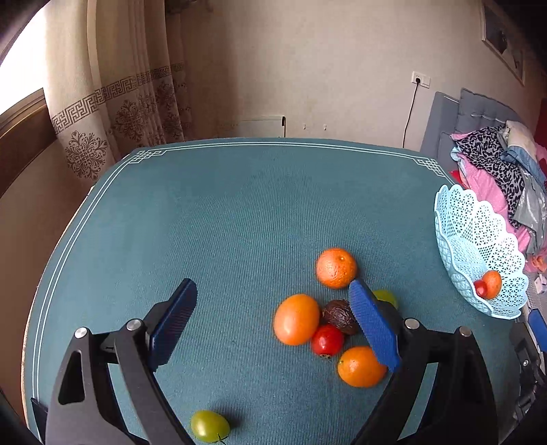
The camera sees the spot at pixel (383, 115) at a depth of 1169 millimetres.
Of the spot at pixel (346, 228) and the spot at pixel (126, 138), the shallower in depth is the spot at pixel (346, 228).
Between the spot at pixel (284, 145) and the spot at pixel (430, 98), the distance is 1528 millimetres.
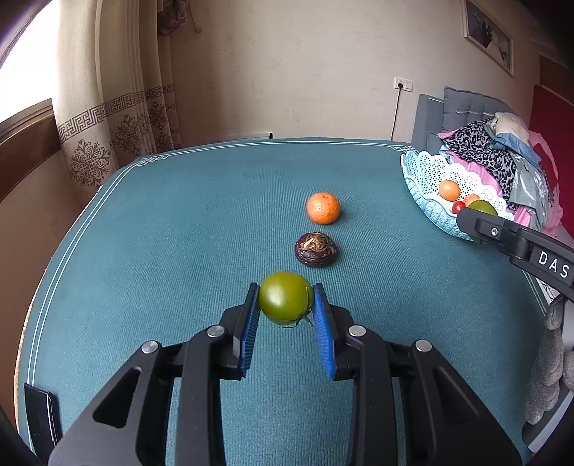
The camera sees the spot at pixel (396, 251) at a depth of 236 millimetres.
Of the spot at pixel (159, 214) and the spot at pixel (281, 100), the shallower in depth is the spot at pixel (159, 214).
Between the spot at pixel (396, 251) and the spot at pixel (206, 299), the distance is 214 millimetres.
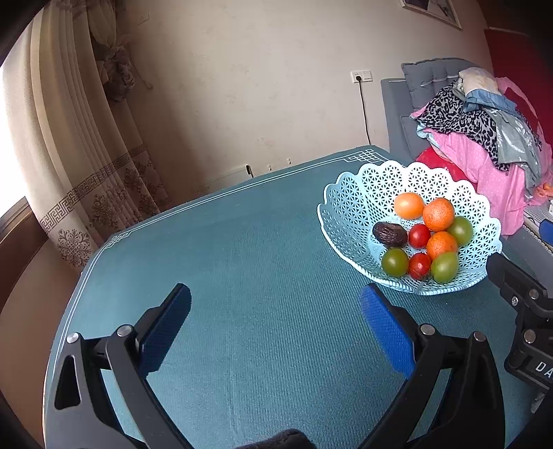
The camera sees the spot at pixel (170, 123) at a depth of 1112 millimetres.
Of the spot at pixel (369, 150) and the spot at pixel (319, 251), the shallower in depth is the spot at pixel (319, 251).
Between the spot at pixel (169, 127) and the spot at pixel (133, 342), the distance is 1402 millimetres.
